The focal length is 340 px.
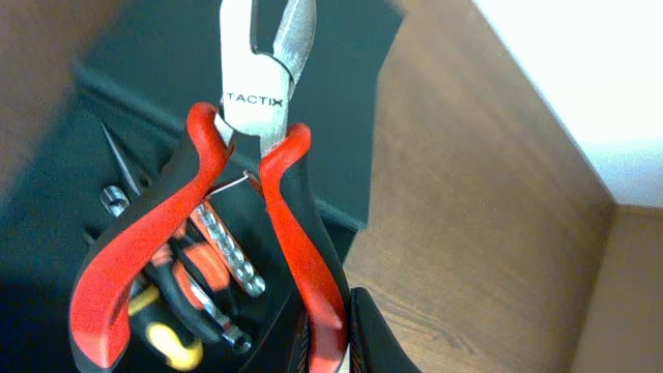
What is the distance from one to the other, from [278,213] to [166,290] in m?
0.205

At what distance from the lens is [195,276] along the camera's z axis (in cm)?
25.6

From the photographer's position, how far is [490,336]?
0.514 metres

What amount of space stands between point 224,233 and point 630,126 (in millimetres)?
655

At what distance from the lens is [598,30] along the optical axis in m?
0.422

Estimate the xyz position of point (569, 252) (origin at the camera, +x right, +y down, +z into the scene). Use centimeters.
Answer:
(46.1, 12.6, 64.8)

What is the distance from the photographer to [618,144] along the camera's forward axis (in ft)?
1.949

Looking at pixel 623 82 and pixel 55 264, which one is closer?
pixel 55 264

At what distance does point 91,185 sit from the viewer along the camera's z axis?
227 mm

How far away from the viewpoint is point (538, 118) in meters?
0.547

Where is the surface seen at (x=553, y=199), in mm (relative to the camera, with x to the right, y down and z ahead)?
(397, 21, 598)

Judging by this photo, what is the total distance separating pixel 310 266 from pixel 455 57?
0.425 meters

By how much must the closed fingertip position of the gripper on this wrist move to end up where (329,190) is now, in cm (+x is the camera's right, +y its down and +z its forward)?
(-0.1, -3.2, 14.8)

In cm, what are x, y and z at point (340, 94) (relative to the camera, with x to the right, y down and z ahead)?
(0.7, -8.2, 29.8)

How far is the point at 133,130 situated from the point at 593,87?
610 mm

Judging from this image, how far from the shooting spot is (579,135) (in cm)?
60.9

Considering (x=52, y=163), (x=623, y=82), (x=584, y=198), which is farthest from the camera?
(x=584, y=198)

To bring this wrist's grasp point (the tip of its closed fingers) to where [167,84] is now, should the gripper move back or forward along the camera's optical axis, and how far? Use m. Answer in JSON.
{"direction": "forward", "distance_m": 0.088}

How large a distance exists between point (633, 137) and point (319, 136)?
1.999ft

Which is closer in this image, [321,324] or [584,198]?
[321,324]

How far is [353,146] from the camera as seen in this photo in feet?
0.920

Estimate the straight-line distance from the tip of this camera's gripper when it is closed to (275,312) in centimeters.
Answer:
23.0

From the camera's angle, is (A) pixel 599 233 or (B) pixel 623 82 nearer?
(B) pixel 623 82

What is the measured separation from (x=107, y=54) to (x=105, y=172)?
0.096m

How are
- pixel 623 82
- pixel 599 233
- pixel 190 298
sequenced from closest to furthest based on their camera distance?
pixel 190 298, pixel 623 82, pixel 599 233

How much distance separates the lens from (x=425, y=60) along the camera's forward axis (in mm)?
396

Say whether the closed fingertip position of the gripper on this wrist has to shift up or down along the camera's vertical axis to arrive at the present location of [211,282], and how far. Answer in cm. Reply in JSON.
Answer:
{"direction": "down", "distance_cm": 4.0}
